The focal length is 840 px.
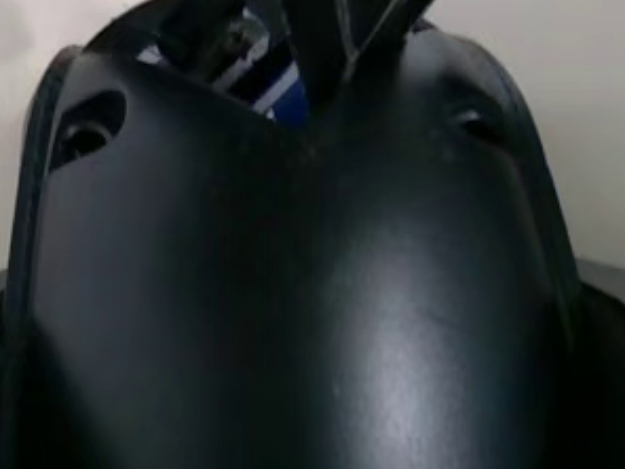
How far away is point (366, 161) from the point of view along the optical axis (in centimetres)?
9.1

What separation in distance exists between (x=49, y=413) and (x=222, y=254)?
2.2 centimetres

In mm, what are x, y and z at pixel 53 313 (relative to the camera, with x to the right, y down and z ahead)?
(-25, 8, 77)

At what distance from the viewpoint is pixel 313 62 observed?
90 mm

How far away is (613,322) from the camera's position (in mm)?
79

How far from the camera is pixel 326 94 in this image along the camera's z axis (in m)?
0.09

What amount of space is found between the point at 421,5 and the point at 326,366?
0.132 ft

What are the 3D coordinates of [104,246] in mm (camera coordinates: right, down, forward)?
(-21, 1, 81)

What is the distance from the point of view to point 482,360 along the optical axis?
80 mm

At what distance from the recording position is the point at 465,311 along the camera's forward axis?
82 millimetres

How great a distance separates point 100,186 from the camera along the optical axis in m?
0.08

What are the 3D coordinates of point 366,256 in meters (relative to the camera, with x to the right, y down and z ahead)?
(0.005, 0.002, 0.082)

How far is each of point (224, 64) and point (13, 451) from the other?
0.174ft

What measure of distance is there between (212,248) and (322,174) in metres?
0.02

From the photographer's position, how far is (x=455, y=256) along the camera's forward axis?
8.6 centimetres

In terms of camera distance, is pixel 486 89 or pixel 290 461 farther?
pixel 486 89

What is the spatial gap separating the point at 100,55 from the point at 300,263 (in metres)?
0.03

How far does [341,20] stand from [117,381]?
0.04m

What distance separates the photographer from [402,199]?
89 millimetres
